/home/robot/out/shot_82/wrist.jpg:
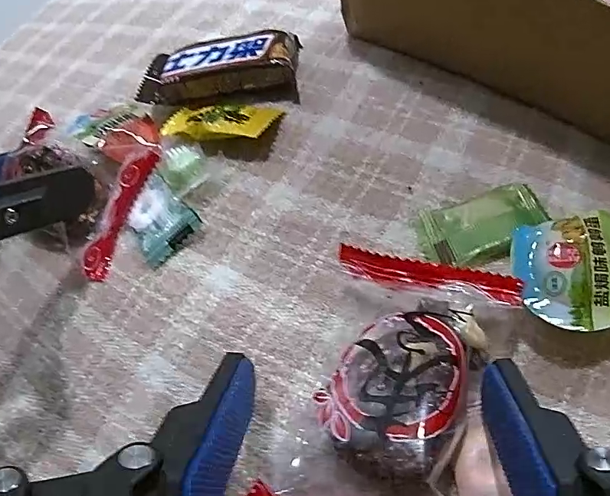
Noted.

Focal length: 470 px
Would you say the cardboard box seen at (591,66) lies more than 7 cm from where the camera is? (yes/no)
Yes
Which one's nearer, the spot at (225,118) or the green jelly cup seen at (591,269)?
green jelly cup seen at (591,269)
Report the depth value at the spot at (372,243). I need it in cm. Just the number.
15.8
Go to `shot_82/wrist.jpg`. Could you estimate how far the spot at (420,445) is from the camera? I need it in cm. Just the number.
9.3
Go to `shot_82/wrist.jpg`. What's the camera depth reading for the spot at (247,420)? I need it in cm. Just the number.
11.2
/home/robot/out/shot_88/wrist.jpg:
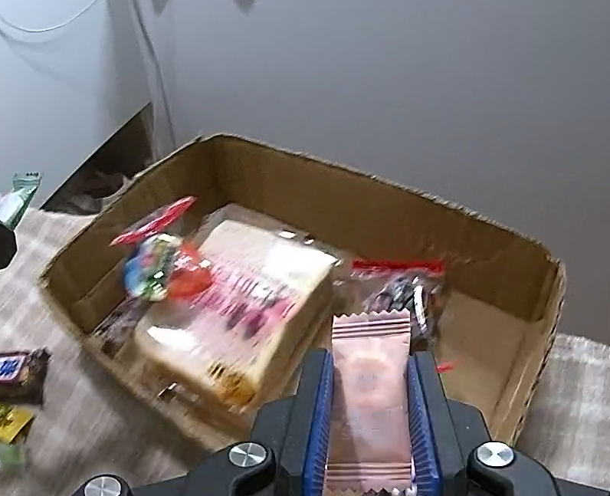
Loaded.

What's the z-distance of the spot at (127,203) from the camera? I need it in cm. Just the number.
29.6
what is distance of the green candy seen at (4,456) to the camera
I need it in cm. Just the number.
23.3
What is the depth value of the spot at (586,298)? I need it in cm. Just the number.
74.1
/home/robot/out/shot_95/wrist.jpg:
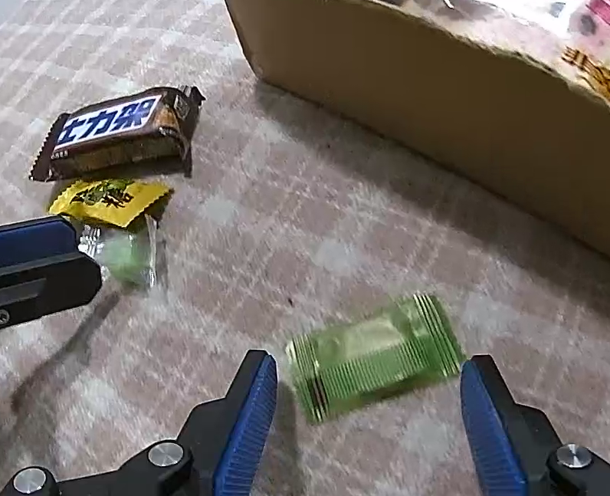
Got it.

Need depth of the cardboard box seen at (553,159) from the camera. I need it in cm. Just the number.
10.5
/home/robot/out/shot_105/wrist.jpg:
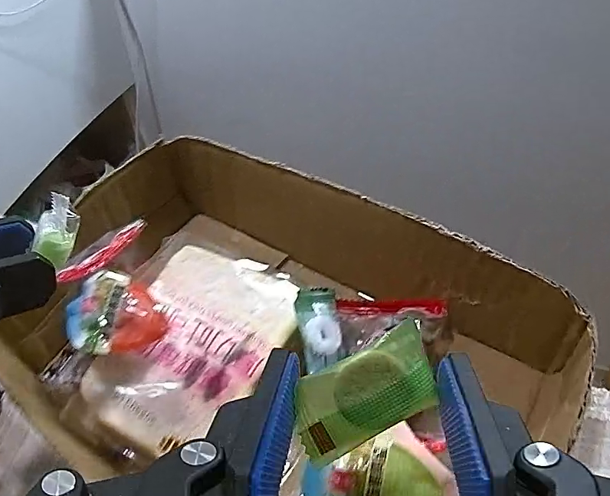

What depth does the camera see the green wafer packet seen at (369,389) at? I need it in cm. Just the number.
11.6
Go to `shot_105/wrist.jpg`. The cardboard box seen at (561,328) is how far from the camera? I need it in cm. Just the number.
18.8
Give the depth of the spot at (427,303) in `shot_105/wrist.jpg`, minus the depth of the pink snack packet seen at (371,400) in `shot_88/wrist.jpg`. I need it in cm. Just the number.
10.9
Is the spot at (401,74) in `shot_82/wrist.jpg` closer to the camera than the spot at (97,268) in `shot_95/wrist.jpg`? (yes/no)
No
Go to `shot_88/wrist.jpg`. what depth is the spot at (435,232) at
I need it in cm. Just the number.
26.5
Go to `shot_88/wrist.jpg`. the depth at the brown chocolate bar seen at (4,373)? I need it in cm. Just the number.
25.5
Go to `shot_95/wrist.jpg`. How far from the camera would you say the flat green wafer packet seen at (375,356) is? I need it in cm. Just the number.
12.6
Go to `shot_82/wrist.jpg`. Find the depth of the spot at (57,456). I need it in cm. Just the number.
13.5
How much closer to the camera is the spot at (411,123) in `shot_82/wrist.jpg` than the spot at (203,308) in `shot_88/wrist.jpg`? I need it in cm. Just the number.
6.5
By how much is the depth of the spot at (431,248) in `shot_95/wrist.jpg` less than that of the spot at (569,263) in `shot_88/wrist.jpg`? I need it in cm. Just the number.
56.2
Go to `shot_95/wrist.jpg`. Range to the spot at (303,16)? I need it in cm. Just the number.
12.9
